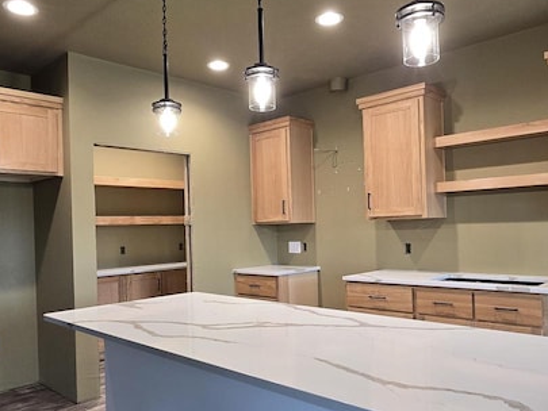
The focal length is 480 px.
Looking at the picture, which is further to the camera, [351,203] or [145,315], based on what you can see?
[351,203]

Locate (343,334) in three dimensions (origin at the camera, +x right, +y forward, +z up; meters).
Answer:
(0.25, 1.72, -0.47)

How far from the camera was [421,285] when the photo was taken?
10.8 feet

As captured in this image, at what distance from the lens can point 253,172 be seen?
4889 millimetres

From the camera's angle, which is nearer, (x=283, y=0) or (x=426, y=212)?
(x=283, y=0)

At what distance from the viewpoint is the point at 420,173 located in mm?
3608

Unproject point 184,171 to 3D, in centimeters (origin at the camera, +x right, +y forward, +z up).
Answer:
(-83, 456, 32)

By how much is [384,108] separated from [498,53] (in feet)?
2.94

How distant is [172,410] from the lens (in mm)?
2135

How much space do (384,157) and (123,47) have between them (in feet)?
7.03

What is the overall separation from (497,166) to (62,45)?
3297 millimetres

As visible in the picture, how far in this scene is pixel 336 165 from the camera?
4.59 metres

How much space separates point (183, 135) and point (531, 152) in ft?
9.35

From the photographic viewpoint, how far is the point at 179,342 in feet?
5.56

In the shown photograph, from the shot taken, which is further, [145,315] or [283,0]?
[283,0]

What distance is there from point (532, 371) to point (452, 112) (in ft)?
9.43

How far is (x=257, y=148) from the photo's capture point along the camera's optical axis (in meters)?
4.83

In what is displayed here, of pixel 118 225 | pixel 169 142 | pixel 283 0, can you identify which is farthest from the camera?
pixel 118 225

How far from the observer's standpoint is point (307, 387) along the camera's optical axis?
1.17m

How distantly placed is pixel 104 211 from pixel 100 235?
1.00 feet

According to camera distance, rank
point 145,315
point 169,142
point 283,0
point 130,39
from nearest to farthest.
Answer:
point 145,315 → point 283,0 → point 130,39 → point 169,142

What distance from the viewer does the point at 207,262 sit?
14.8 ft

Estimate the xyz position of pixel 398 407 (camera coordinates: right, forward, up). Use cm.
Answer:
(27, 101, -43)
